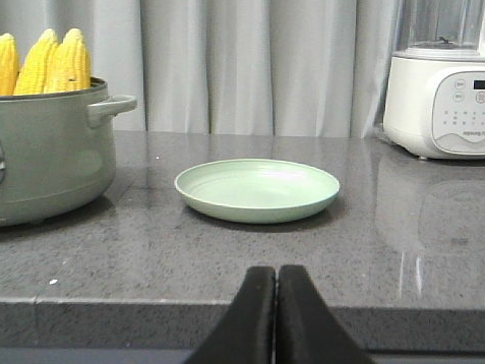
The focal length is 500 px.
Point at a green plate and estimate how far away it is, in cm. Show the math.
Pixel: (239, 190)
Edges: (179, 191), (338, 191)
Size in the image = 338 - 179 = 159 px
Physical size ≈ 18.7 cm
Depth = focal length × physical size / size in the image = 500 × 18.7 / 159 = 58.8 cm
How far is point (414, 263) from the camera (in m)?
0.476
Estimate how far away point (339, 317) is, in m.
0.404
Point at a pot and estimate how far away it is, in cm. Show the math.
Pixel: (36, 155)
Edges: (35, 95), (51, 216)
Size in the image = √((51 - 35)² + (216 - 95)²) = 122 px
Physical size ≈ 12.1 cm
Depth = focal length × physical size / size in the image = 500 × 12.1 / 122 = 49.6 cm
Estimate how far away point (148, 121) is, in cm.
100.2
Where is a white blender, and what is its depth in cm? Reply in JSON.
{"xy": [453, 106], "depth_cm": 78.9}
